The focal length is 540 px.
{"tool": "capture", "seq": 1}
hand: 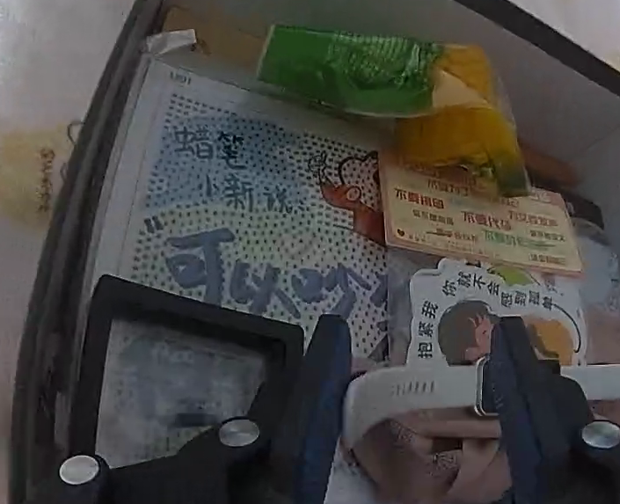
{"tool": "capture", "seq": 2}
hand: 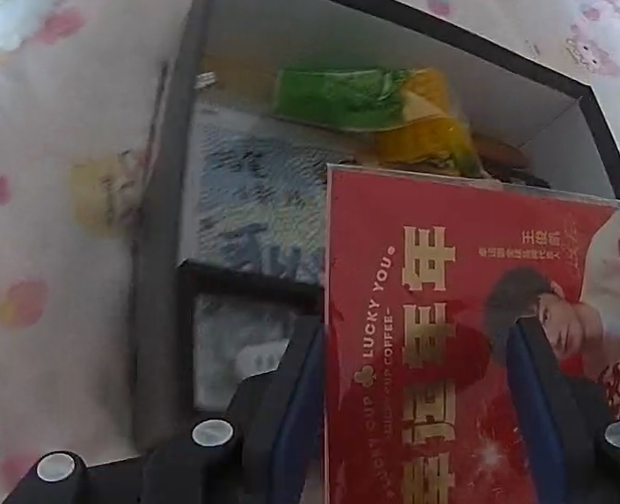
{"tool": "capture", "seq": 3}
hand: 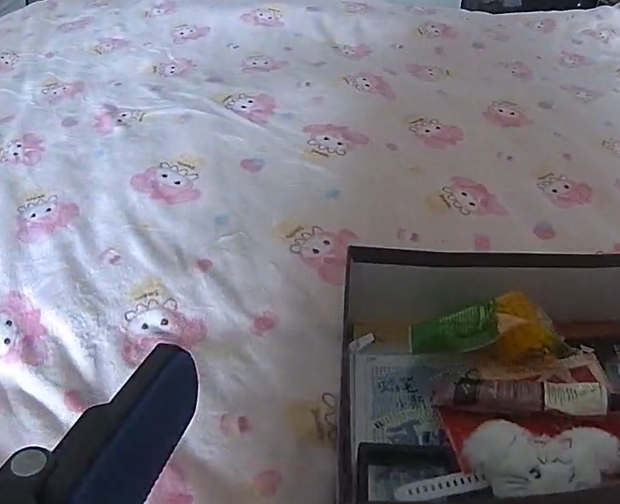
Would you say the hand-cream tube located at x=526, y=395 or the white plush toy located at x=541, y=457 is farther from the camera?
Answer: hand-cream tube
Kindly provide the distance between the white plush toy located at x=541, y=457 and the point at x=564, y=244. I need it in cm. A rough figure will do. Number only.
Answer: 36
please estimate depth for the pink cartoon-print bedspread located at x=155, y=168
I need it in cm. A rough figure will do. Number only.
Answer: 66
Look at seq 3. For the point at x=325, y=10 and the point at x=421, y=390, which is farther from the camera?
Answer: point at x=325, y=10
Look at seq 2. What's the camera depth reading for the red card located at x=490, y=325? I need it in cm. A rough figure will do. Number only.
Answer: 12
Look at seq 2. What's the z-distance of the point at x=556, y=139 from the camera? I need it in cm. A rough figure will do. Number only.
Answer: 39
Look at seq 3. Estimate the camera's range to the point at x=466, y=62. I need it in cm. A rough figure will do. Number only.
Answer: 99
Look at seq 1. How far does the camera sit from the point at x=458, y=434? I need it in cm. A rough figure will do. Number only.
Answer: 18
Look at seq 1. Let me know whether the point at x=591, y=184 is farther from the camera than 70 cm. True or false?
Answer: false
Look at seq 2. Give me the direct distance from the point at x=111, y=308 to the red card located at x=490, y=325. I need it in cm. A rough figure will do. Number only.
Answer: 19
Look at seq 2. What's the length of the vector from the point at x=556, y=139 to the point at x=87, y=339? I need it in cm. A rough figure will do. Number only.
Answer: 36
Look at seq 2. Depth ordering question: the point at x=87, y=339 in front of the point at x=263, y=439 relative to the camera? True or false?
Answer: false
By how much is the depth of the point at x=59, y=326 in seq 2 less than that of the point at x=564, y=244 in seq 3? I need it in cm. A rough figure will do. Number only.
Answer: 35
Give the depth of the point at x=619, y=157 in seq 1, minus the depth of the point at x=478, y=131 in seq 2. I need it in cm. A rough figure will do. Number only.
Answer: -8
